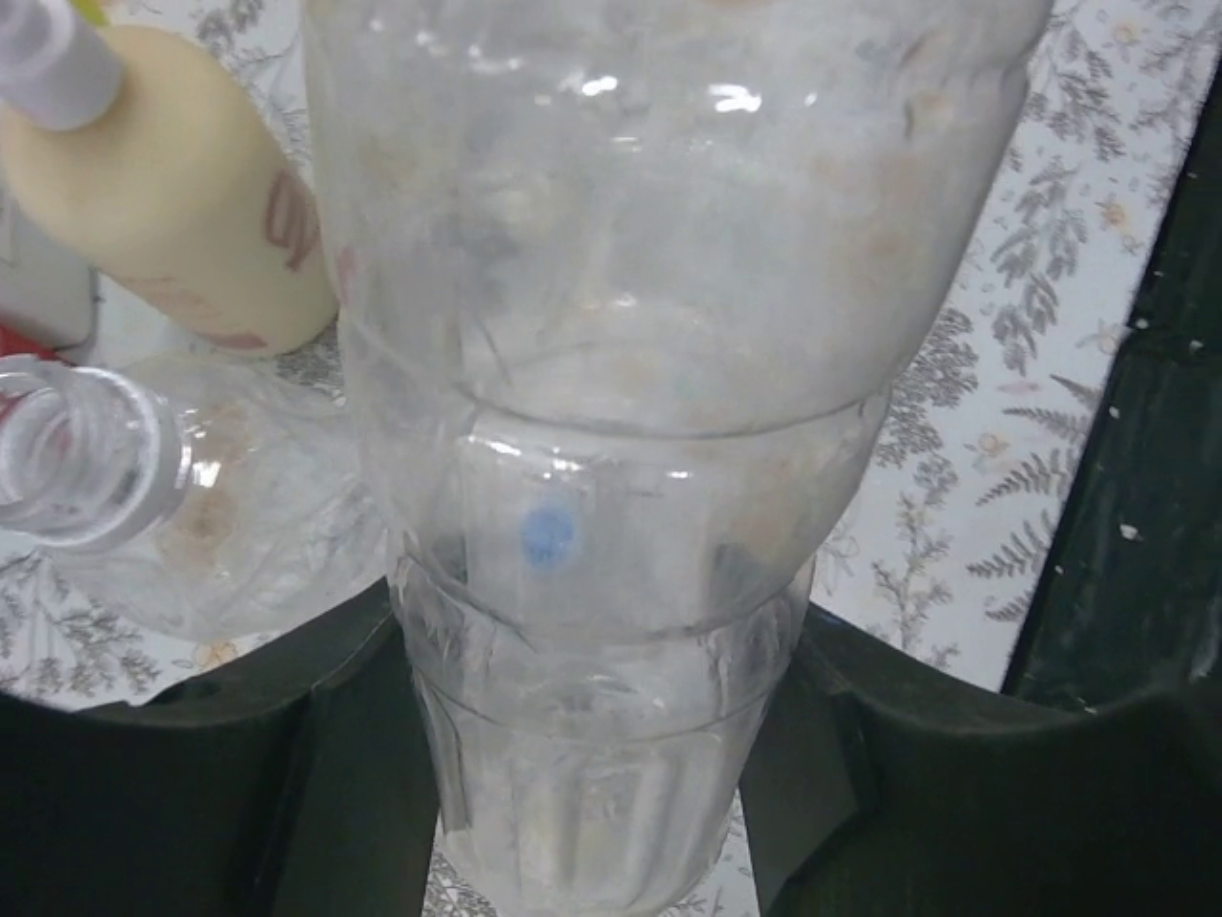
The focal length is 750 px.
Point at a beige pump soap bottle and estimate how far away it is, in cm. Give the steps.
Location: (142, 157)
Edge pixels: (96, 262), (226, 73)
Apparent span = √((226 − 96)² + (262 − 73)²) = 229 px
Real span ≈ 7.1 cm
Distance from the camera = focal length × real span ÷ apparent span = 750 × 7.1 ÷ 229 = 23.3 cm
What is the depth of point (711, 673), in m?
0.06
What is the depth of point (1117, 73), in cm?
35.6
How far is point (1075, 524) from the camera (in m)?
0.32
